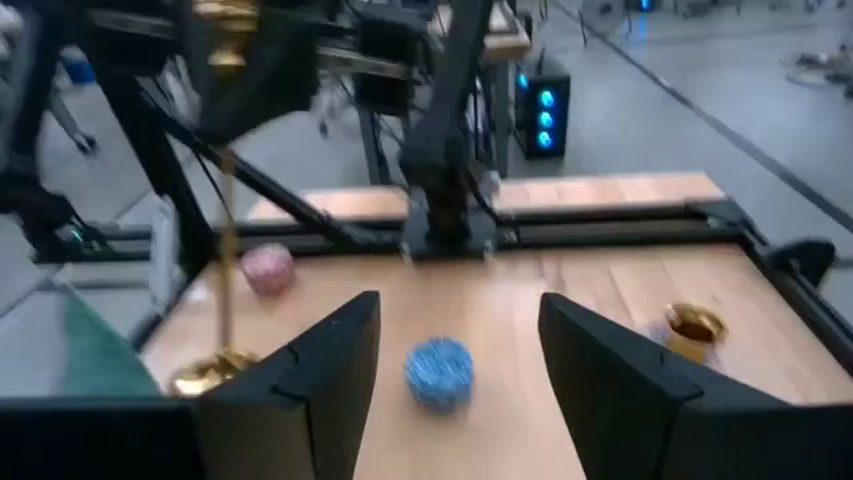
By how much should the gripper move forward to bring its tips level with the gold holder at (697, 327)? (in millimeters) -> 122 mm ahead.
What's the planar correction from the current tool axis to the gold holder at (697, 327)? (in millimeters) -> It's 149 mm to the right and 82 mm down.
